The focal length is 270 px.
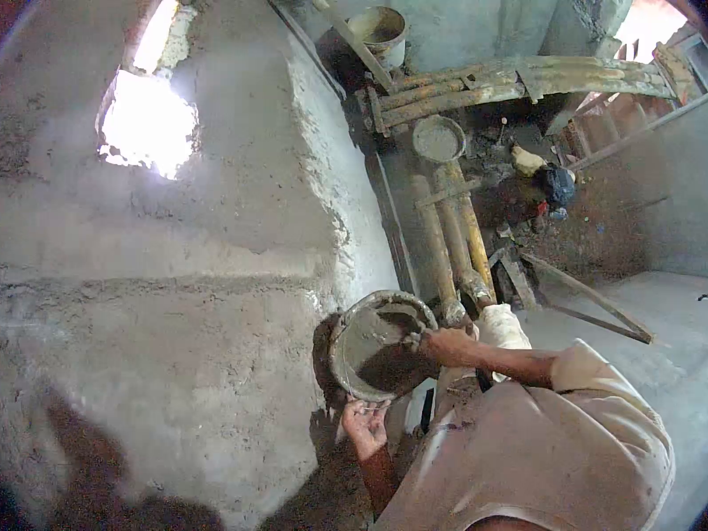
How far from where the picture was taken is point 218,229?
0.403m

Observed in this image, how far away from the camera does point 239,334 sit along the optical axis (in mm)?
418

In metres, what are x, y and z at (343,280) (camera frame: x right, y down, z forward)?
(-0.035, 0.047, 0.882)

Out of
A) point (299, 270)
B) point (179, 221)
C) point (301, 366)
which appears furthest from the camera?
point (299, 270)

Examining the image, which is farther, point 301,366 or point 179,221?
point 301,366

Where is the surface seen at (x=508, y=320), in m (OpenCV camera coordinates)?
(0.462, 0.165, 0.711)

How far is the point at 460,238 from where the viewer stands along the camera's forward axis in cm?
132.5

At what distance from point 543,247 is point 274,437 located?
290.0 centimetres

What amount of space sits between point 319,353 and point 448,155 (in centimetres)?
110.6

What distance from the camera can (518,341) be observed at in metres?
0.587

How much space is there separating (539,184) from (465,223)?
6.095 feet

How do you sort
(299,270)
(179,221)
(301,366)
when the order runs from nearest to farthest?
1. (179,221)
2. (301,366)
3. (299,270)

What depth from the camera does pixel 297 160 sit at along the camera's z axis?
0.773m

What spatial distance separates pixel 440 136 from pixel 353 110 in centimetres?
59.4

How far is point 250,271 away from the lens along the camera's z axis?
18.41 inches

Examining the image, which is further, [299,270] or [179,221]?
[299,270]

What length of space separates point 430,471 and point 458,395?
0.280 metres

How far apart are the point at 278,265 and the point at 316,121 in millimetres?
725

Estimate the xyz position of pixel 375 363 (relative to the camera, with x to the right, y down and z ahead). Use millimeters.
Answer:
(52, 247, 658)

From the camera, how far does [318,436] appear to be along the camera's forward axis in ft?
1.733

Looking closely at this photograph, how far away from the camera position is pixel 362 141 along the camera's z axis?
1580 millimetres

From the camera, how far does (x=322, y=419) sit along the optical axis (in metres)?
0.568
